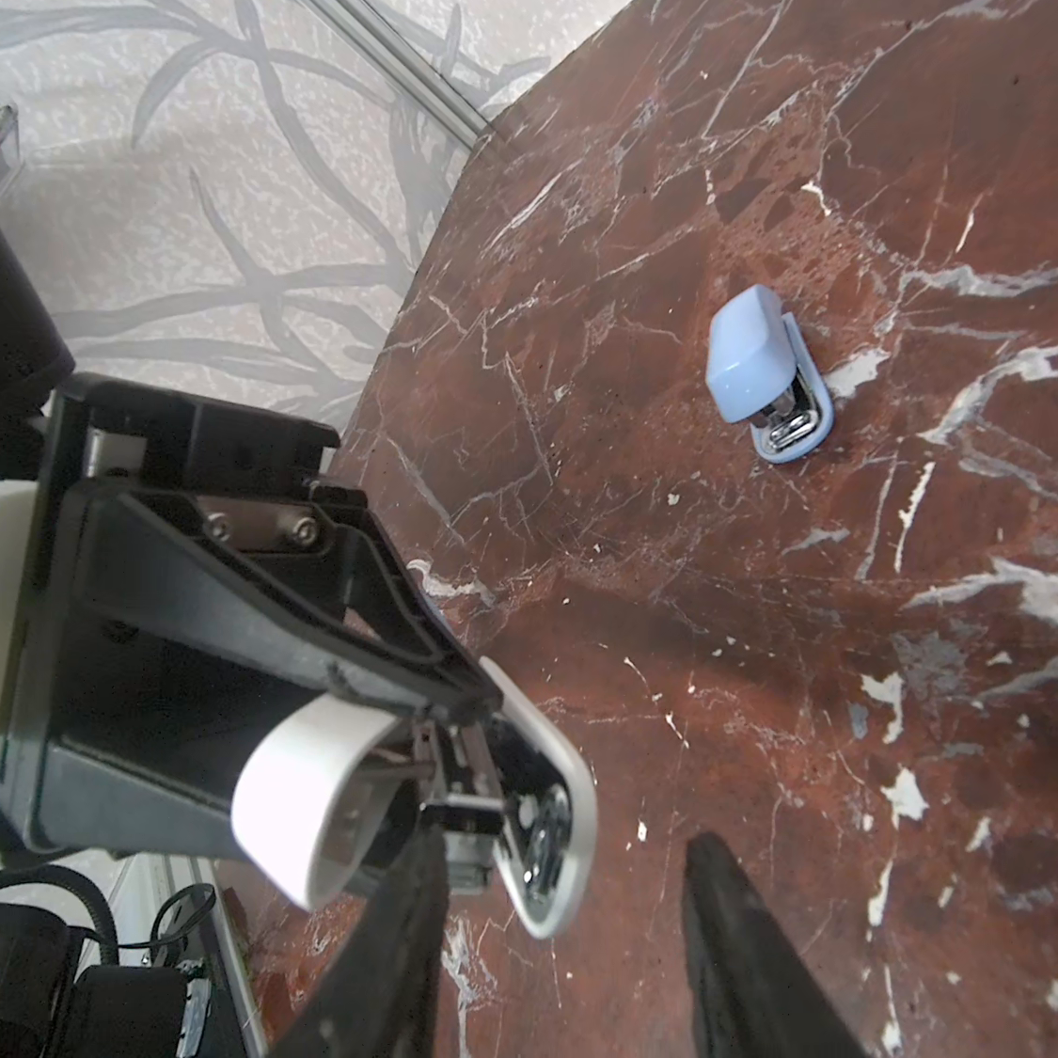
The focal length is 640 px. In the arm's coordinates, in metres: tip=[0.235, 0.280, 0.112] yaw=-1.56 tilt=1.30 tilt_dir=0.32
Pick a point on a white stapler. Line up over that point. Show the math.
White stapler: pixel (303, 797)
Where the gripper would land: (578, 868)
Gap right in the image ≈ -0.018 m
Gap up in the image ≈ 0.006 m
Image right, in the arm's axes = (cos(yaw), sin(yaw)) = (cos(-1.56), sin(-1.56)) = (0.011, -1.000)
Image up, in the arm's axes = (-sin(yaw), cos(yaw)) = (1.000, 0.011)
Move = gap right * image right + gap up * image up = -0.018 * (0.011, -1.000) + 0.006 * (1.000, 0.011) = (0.006, 0.018) m
Goal = tip + move = (0.235, 0.280) + (0.006, 0.018) = (0.241, 0.298) m
Length of the move = sqrt(0.006^2 + 0.018^2) = 0.019 m
Lined up before the move (within 0.02 m)? 0.019 < 0.02, so yes
